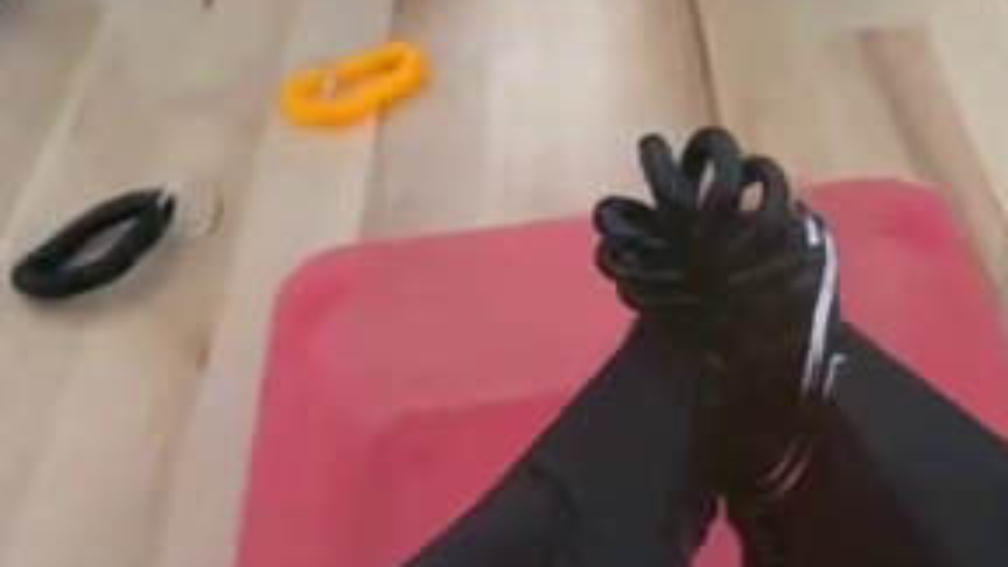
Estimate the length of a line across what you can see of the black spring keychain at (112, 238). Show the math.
Real size: about 6.1 cm
Edge pixels: (24, 297), (176, 196)
Size in pixels = sqrt((176 - 24)^2 + (297 - 196)^2) = 182 px
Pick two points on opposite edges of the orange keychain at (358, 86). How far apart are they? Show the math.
Real size: about 5.9 cm
Edge pixels: (285, 110), (425, 66)
Size in pixels = sqrt((425 - 285)^2 + (110 - 66)^2) = 147 px
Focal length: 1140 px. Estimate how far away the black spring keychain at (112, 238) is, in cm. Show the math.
Distance = focal length * real size / size in pixels = 1140 * 6.1 / 182 = 38.2 cm
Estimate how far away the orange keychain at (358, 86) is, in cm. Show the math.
Distance = focal length * real size / size in pixels = 1140 * 5.9 / 147 = 45.8 cm
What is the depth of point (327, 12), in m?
0.514
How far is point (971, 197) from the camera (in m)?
0.404
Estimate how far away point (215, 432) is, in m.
0.352
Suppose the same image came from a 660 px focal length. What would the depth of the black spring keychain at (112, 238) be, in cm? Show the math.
Distance = focal length * real size / size in pixels = 660 * 6.1 / 182 = 22.1 cm
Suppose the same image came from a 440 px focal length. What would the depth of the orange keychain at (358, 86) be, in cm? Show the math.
Distance = focal length * real size / size in pixels = 440 * 5.9 / 147 = 17.7 cm
